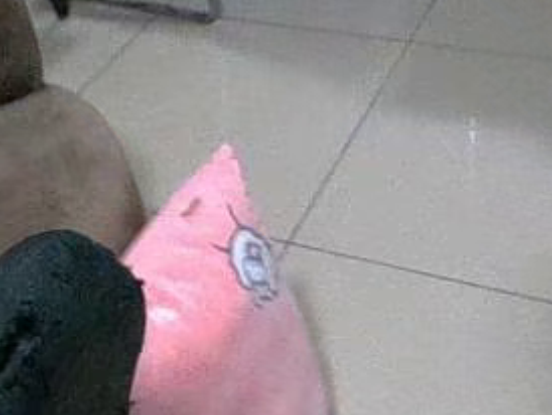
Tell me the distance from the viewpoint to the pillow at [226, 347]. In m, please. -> Approx. 0.684 meters
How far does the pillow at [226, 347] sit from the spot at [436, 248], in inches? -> Approx. 20.1 inches
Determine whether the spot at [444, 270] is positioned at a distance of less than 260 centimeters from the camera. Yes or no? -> Yes
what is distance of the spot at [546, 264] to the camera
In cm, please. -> Approx. 105.9 centimeters
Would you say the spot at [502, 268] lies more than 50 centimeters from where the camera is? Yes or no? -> Yes
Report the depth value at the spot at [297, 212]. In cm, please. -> Approx. 122.4 centimeters
